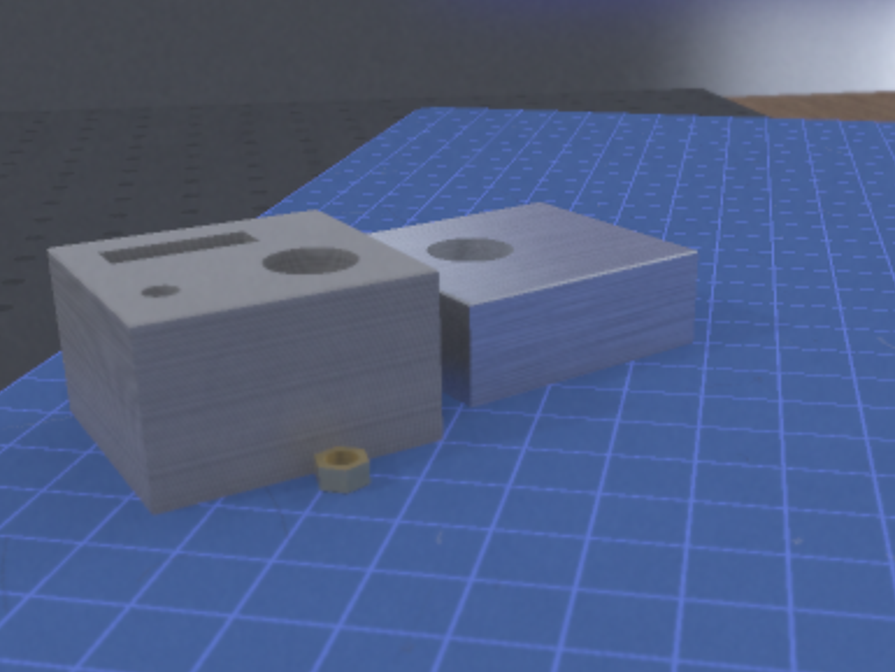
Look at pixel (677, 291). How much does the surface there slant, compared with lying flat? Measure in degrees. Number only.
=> 90
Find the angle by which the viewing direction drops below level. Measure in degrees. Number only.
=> 20
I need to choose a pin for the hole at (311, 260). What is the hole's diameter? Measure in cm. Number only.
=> 1.9
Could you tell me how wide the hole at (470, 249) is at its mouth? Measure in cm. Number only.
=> 2.1
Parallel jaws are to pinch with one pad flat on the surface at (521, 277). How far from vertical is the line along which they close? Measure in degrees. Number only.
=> 1
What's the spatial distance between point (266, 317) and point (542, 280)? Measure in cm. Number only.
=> 7.5
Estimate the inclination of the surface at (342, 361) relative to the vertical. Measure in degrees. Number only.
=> 0
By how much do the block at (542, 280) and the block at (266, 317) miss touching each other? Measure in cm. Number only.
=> 1.0
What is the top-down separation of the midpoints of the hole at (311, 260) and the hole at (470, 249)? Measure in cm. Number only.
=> 6.0
